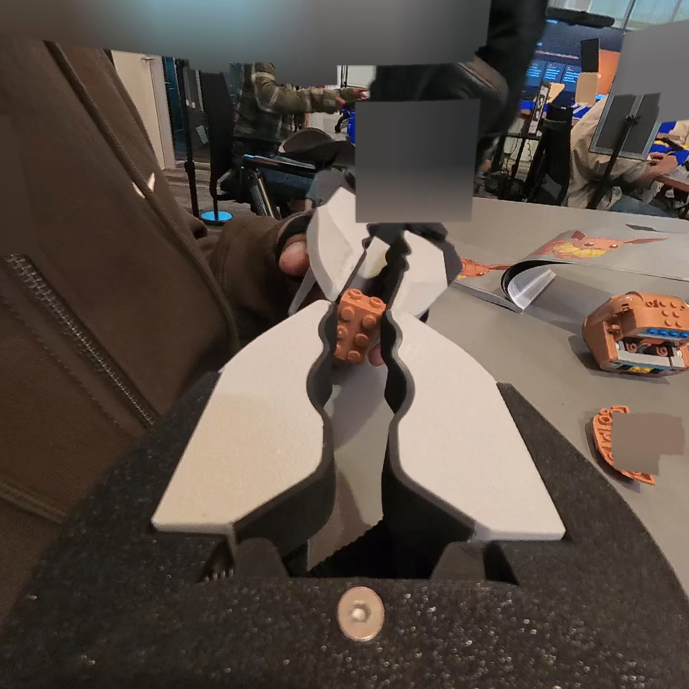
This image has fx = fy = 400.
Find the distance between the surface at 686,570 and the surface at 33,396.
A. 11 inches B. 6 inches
A
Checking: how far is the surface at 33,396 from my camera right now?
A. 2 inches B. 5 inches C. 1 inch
B
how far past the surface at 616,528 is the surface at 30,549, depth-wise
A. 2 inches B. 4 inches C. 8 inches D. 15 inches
A
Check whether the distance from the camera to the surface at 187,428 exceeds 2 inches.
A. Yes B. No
A
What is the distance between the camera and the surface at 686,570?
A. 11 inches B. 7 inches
B
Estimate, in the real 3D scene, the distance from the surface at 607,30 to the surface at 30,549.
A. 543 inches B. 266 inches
B
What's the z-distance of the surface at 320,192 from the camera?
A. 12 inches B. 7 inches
B
